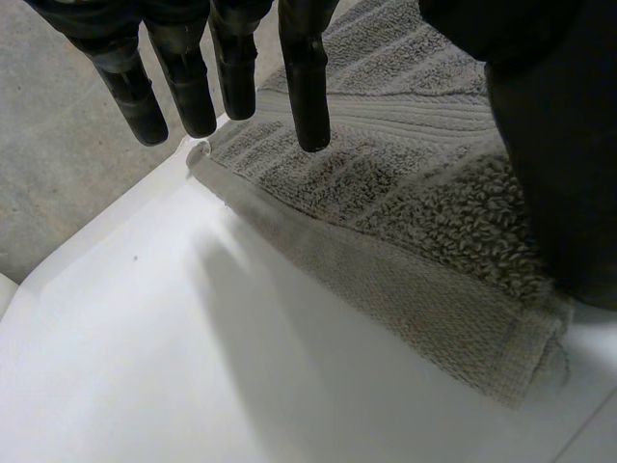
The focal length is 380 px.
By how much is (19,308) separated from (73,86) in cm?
26.9

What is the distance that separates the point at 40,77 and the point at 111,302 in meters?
0.343

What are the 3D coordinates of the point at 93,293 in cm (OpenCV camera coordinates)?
(-17.1, 4.7, 29.8)

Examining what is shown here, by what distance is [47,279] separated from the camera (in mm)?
408

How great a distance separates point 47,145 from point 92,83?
0.311 ft

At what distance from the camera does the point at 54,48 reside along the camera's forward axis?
44.3cm

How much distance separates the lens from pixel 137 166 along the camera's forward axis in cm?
51.9

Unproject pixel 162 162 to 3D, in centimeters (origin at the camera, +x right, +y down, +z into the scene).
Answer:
(-20.6, -10.1, 53.0)

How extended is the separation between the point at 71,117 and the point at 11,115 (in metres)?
0.061

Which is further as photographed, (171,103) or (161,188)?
(171,103)

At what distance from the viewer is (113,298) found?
27.4cm

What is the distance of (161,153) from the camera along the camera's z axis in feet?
1.729

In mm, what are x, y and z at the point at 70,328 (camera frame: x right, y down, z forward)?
(-175, 69, 275)

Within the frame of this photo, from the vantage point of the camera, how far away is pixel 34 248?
0.493 metres

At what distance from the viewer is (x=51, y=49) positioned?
0.442m

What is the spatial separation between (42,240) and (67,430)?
396 mm

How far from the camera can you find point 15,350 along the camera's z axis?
0.306m

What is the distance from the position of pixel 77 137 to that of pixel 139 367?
403 mm

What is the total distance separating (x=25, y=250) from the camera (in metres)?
0.490

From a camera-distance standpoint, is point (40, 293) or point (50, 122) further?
point (50, 122)
